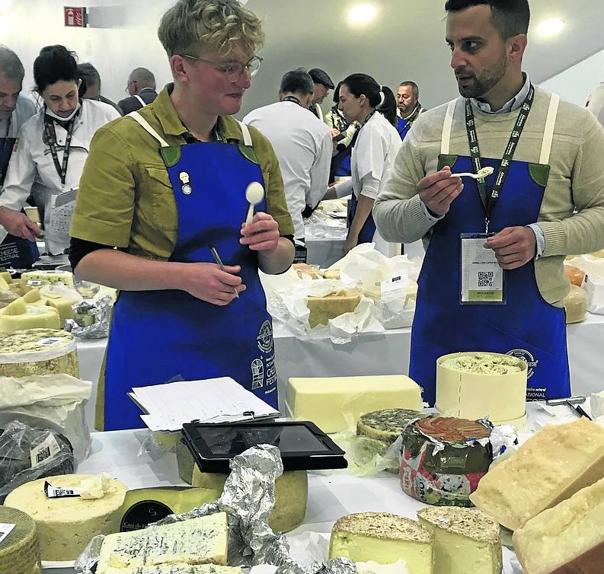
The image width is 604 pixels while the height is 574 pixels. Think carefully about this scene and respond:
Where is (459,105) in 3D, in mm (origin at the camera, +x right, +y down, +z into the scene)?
(468, -538, 2595)

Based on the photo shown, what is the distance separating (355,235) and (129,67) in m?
5.39

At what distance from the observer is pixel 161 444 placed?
71.7 inches

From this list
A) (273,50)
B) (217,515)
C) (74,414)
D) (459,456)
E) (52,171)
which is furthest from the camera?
(273,50)

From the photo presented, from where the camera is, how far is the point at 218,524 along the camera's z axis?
1.22 m

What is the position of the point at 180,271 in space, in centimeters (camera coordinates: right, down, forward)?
(-28, -4, 205)

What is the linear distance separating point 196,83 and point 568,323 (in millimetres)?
1732

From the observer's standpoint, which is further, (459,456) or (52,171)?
(52,171)

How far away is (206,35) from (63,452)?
0.98 meters

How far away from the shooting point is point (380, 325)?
3241 millimetres

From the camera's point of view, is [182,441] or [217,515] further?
[182,441]

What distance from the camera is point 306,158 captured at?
17.1 feet

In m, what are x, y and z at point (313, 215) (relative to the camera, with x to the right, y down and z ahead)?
(0.09, -0.51, 6.37)

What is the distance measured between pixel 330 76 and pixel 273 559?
7.61m

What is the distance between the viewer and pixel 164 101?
2172 mm

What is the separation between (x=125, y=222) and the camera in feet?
6.91

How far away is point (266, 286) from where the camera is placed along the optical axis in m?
3.47

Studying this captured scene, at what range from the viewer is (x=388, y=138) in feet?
18.1

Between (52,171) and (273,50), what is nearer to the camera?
(52,171)

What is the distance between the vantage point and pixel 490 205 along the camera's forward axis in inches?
98.2

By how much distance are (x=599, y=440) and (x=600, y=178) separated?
1.31 metres

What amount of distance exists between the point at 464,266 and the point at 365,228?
10.5 ft

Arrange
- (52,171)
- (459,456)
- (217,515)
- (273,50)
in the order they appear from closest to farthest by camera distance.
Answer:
(217,515) < (459,456) < (52,171) < (273,50)
